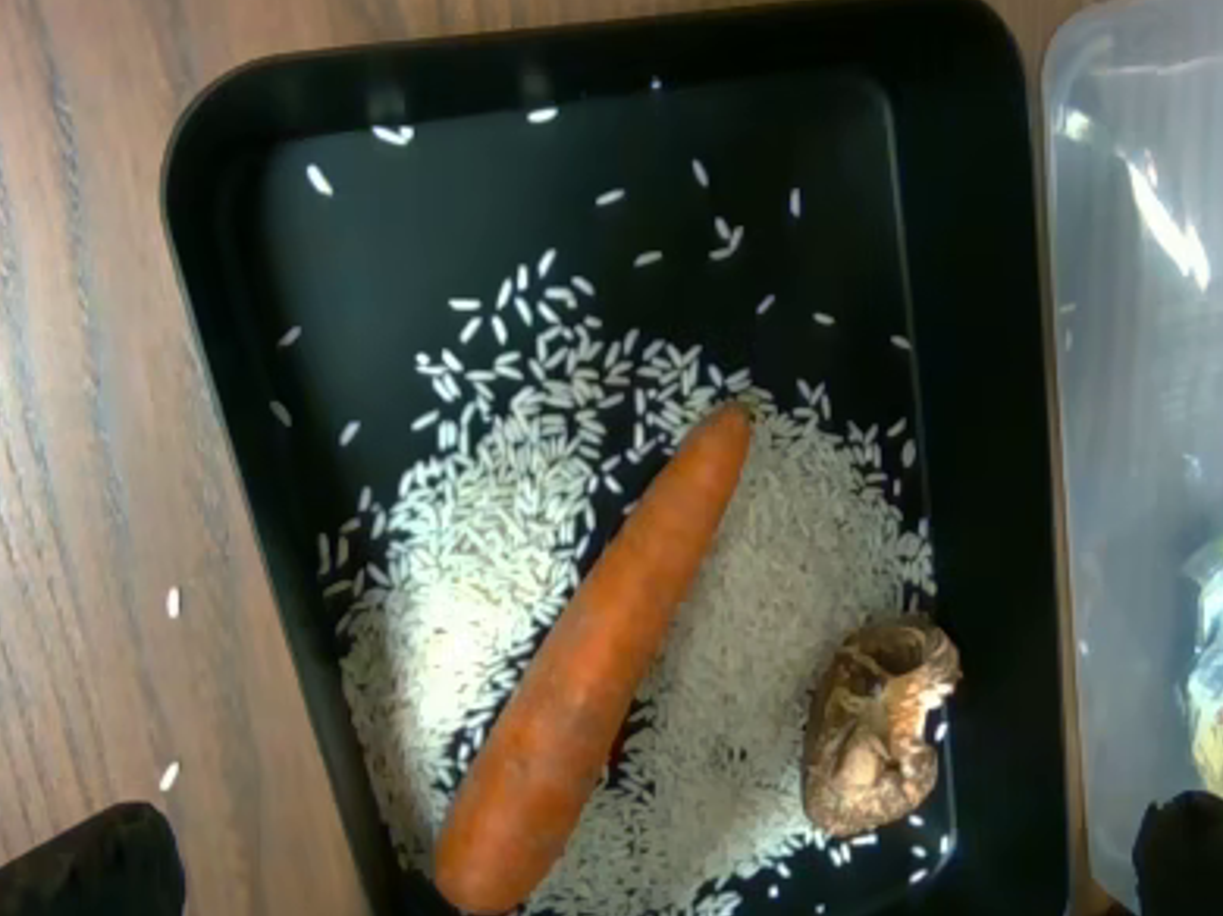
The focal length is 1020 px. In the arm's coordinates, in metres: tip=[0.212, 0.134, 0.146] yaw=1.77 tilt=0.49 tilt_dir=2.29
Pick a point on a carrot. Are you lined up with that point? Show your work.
Carrot: at (534, 776)
Where the gripper would land: (372, 506)
Offset right in the picture ≈ 0.028 m
Offset up in the picture ≈ -0.062 m
Picture right, in the arm's axes = (cos(yaw), sin(yaw)) = (cos(1.77), sin(1.77)) = (-0.198, 0.980)
Picture up, in the arm's axes = (-sin(yaw), cos(yaw)) = (-0.980, -0.198)
Move = offset right × picture right + offset up × picture up = 0.028 × (-0.198, 0.980) + (-0.062) × (-0.980, -0.198) = (0.055, 0.040) m
New position = tip + move = (0.212, 0.134) + (0.055, 0.040) = (0.267, 0.174) m
Distance to move = √(0.055² + 0.040²) = 0.068 m
Lined up (within 0.02 m)? 0.068 ≥ 0.02, so no
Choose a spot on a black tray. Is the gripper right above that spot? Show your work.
Black tray: at (848, 98)
Where the gripper would land: (372, 506)
Offset right in the picture ≈ 0.121 m
Offset up in the picture ≈ 0.095 m
Picture right, in the arm's axes = (cos(yaw), sin(yaw)) = (cos(1.77), sin(1.77)) = (-0.198, 0.980)
Picture up, in the arm's axes = (-sin(yaw), cos(yaw)) = (-0.980, -0.198)
Move = offset right × picture right + offset up × picture up = 0.121 × (-0.198, 0.980) + 0.095 × (-0.980, -0.198) = (-0.117, 0.100) m
New position = tip + move = (0.212, 0.134) + (-0.117, 0.100) = (0.095, 0.234) m
Distance to move = √((-0.117)² + 0.100²) = 0.154 m
Lined up (within 0.02 m)? 0.154 ≥ 0.02, so no
